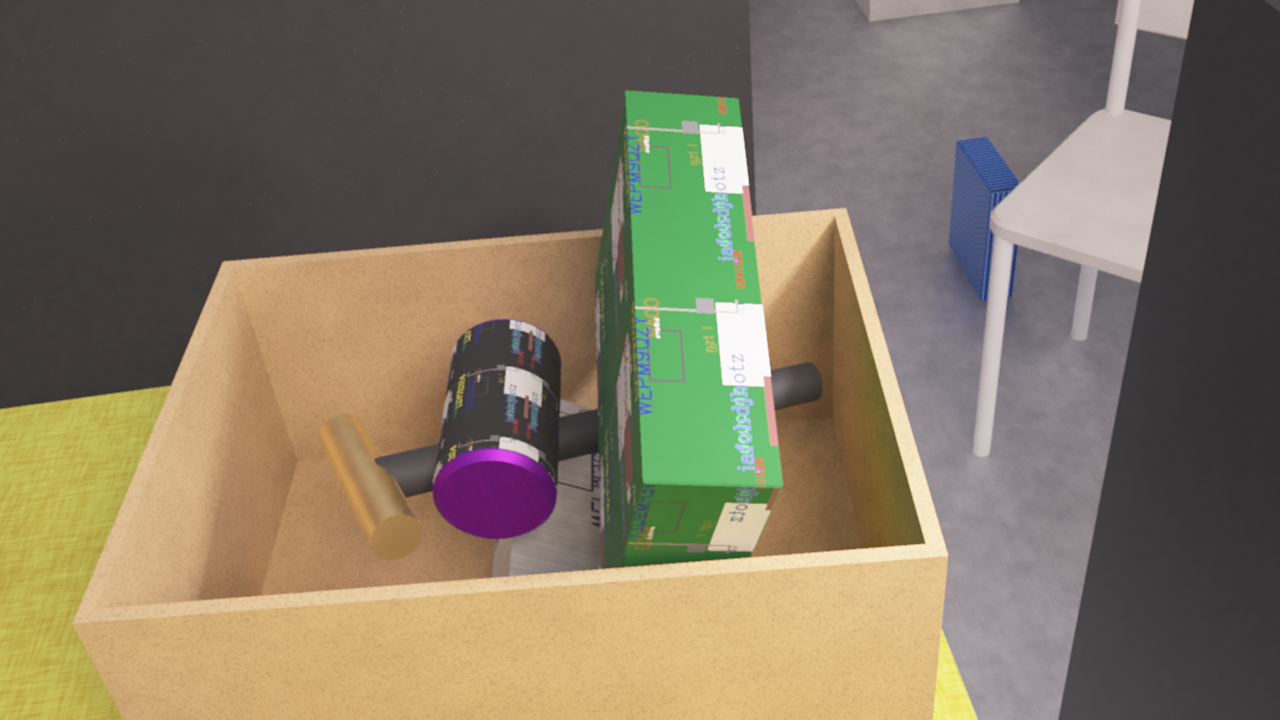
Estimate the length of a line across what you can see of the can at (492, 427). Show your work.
Real span ~ 6.3 cm
Edge pixels: (441, 424), (558, 433)
Span in pixels = sqrt((558 - 441)**2 + (433 - 424)**2) = 117 px
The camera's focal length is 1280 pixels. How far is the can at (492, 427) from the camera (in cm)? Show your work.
Depth = focal length * real span / span in pixels = 1280 * 6.3 / 117 = 68.9 cm
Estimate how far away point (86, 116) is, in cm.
118.6
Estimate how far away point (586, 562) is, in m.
0.75
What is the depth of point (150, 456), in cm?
67.8
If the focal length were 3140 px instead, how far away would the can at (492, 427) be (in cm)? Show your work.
Depth = focal length * real span / span in pixels = 3140 * 6.3 / 117 = 169.1 cm
